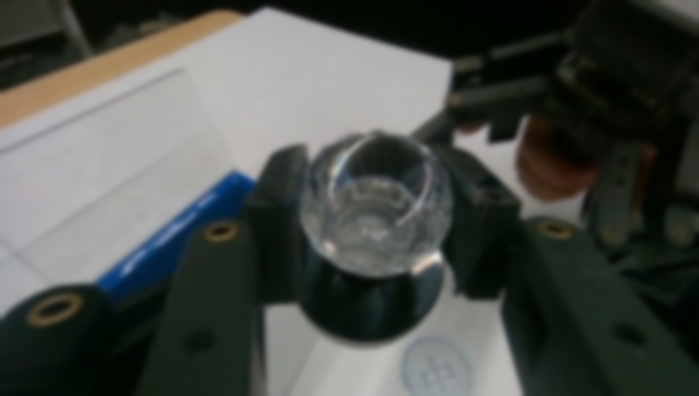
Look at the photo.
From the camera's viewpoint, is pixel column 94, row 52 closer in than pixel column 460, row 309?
No
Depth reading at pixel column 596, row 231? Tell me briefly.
0.147 m, roughly.
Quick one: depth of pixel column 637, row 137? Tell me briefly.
0.160 m, roughly.
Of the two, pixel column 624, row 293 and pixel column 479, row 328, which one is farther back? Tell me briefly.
Pixel column 479, row 328, I'd say.
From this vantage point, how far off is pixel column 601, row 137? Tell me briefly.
I'd say 0.167 m.
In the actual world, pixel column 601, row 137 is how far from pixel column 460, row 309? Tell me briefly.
Approximately 0.132 m.
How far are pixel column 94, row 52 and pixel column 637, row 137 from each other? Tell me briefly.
I'd say 2.189 m.
